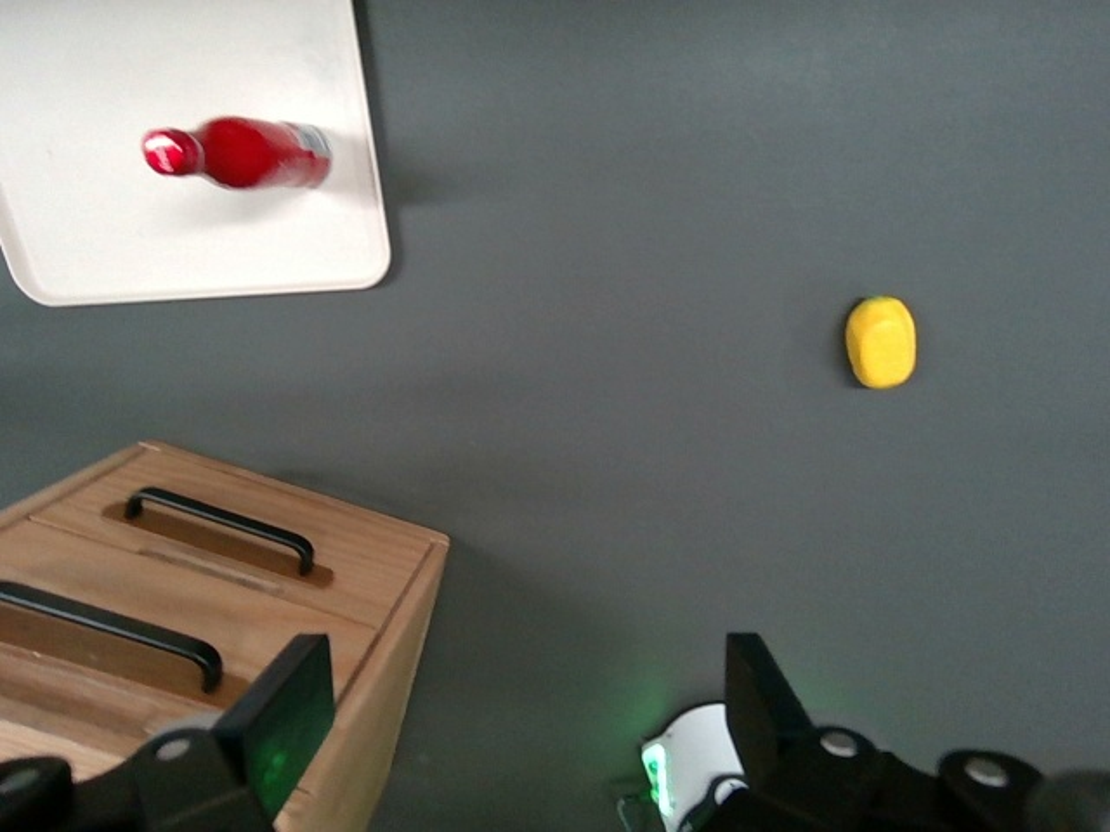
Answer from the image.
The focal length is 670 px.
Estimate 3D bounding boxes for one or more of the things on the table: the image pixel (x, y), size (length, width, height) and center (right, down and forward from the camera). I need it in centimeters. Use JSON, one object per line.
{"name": "yellow oval object", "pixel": [880, 330], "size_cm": [7.6, 4.9, 4.1], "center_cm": [27.4, -6.5, 56.5]}

